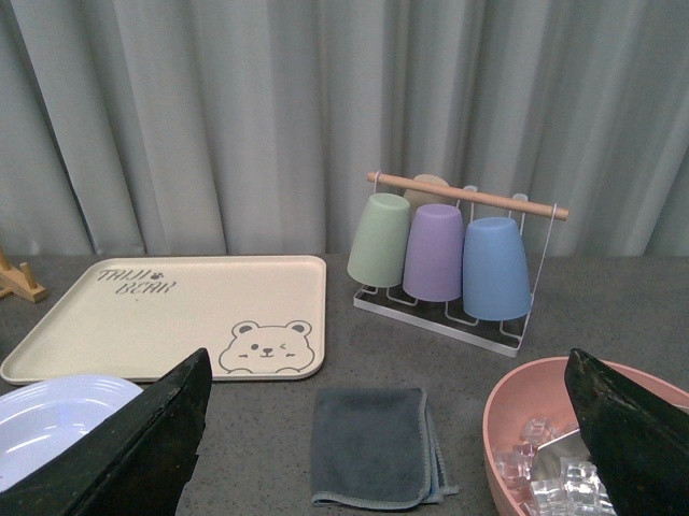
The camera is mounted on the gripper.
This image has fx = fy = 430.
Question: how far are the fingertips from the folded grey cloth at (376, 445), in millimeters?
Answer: The fingertips are 351 mm from the folded grey cloth at (376, 445).

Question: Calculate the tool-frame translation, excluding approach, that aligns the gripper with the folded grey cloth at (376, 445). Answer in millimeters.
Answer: To line the gripper up with the folded grey cloth at (376, 445) in its own frame, it should move 22 mm to the right and 291 mm down.

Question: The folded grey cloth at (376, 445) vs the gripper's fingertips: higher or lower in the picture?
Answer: In the picture, the folded grey cloth at (376, 445) appears lower than the gripper's fingertips.

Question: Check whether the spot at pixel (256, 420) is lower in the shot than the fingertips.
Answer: Yes.

